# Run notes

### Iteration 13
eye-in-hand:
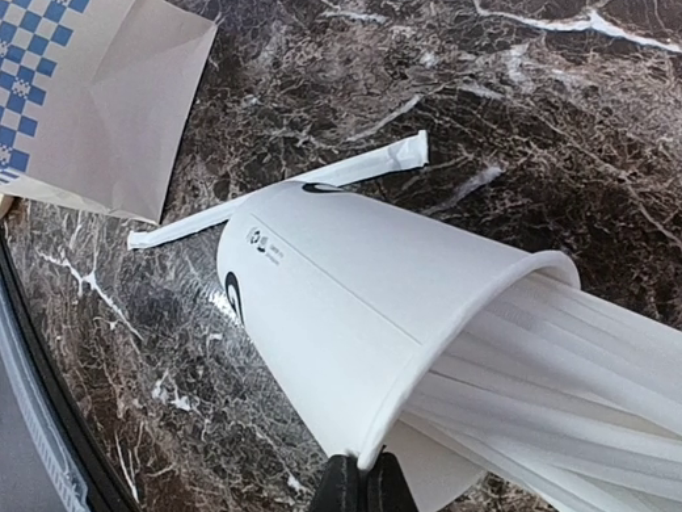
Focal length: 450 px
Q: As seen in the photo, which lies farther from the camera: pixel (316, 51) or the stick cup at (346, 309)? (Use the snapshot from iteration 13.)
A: pixel (316, 51)
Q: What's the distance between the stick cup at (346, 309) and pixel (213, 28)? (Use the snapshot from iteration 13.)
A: around 28.1 centimetres

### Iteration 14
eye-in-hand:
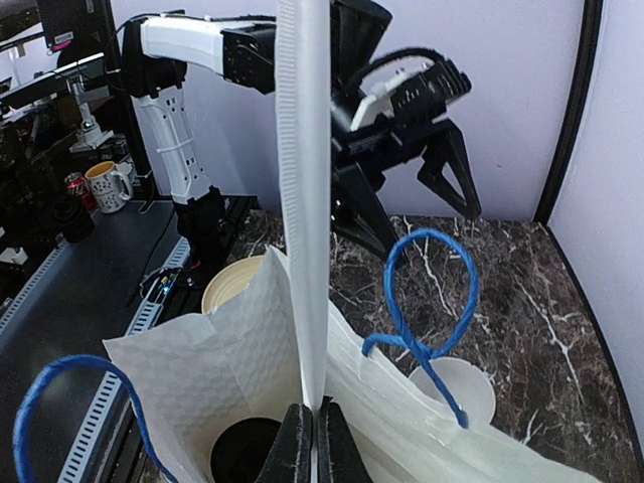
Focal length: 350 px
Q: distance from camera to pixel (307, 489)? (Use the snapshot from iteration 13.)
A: around 20.1 centimetres
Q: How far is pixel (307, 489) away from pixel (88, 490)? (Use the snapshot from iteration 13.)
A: around 26.7 centimetres
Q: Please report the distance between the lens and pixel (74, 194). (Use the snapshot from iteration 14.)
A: around 71.9 centimetres
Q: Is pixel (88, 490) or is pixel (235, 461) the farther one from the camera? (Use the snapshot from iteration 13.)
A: pixel (88, 490)
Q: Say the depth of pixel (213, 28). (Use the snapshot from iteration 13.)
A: around 29.5 centimetres
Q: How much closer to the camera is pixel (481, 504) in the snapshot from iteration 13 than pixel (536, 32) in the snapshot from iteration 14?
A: 34.2 centimetres
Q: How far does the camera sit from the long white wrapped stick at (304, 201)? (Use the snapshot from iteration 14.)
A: around 7.2 centimetres
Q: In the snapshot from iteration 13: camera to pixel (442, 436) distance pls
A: around 13.4 centimetres
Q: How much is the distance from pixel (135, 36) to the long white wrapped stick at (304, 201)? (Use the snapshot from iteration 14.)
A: around 46.9 centimetres
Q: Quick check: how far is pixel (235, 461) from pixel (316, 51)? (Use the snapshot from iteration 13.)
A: around 23.4 centimetres
